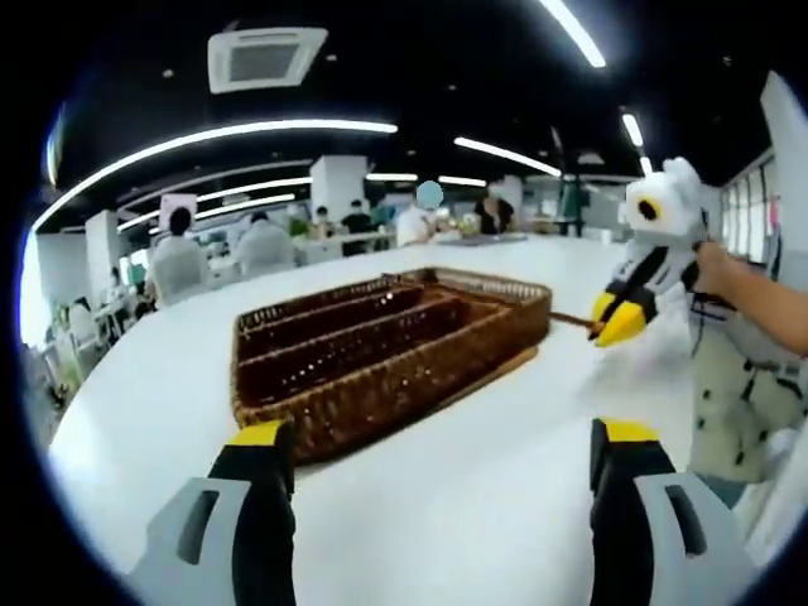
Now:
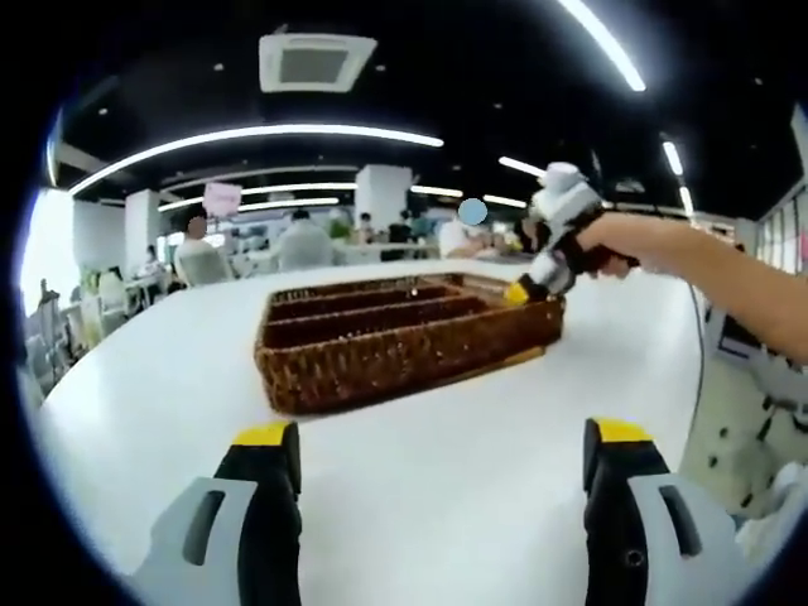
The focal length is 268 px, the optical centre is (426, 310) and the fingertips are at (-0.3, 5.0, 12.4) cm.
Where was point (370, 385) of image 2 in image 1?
[366, 421]
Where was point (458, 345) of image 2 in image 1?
[452, 363]
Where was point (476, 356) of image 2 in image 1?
[471, 368]
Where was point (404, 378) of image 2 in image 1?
[401, 408]
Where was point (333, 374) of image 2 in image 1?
[325, 421]
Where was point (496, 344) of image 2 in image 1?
[490, 353]
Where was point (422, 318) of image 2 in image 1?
[406, 334]
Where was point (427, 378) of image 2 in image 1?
[424, 403]
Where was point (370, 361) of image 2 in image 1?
[362, 398]
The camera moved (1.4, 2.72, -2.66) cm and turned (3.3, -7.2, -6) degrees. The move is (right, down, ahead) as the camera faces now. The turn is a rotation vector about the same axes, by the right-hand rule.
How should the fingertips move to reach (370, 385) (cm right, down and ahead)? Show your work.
Same point in image 1: (366, 421)
Lens distortion: too large to triangulate
Estimated depth ≈ 19.4 cm
Right of the camera ≈ -4.3 cm
Down from the camera ≈ 5.6 cm
From the fingertips = (right, down, depth) - fingertips = (-4.3, 5.6, 19.4) - (-0.3, 5.0, 12.4) = (-4.0, 0.6, 7.0) cm
Is that point where the fingertips would close? no
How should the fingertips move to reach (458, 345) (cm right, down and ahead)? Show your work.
Same point in image 1: (452, 363)
Lens distortion: small
Without the rotation = (452, 363) rotated by (-3.3, 7.2, 6) degrees = (480, 385)
Parallax in y = 385 - 345 = 40 px
Pixels from centre = 385 - 310 = 75 px
Depth = (focal length × move down - pixels from centre × move ahead) / parallax = (268 × 2.72 - 75 × (-2.66)) / 40 = (728.96 - (-199.5)) / 40 = 928.46 / 40 = 23.2 cm
Right of the camera = (x - centre x) × depth / focal length = (458 - 426) × 23.2 / 268 = 2.8 cm
Down from the camera = (y - centre y) × depth / focal length = (345 - 310) × 23.2 / 268 = 3.0 cm
From the fingertips = (right, down, depth) - fingertips = (2.8, 3.0, 23.2) - (-0.3, 5.0, 12.4) = (3.1, -2.0, 10.8) cm
Is that point where the fingertips would close? no
